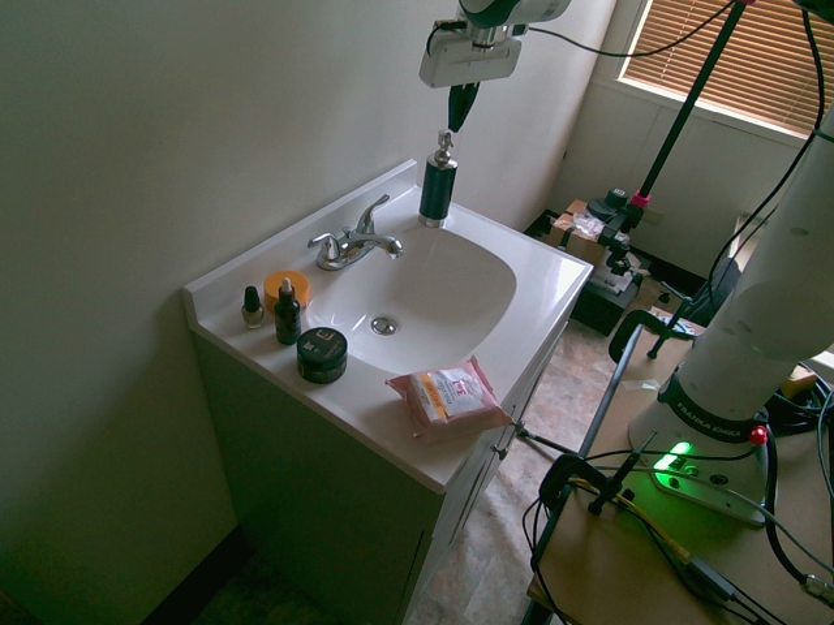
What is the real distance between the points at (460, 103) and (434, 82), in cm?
9.4
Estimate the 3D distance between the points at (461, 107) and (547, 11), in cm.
23.8
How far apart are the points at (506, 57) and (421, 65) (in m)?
0.169
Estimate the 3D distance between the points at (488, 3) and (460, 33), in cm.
16.3
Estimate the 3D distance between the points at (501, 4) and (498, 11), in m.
0.009
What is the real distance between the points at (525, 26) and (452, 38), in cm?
14.4
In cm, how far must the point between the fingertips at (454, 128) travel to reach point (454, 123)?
1.9
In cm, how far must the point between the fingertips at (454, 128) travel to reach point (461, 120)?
2.4
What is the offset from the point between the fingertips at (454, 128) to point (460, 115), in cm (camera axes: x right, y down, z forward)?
1.0, -1.3, -3.0
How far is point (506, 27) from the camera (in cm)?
82.8
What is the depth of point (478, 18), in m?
0.695
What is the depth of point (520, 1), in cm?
66.7
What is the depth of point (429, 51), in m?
0.816
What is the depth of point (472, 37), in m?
0.820
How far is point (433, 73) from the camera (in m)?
0.832
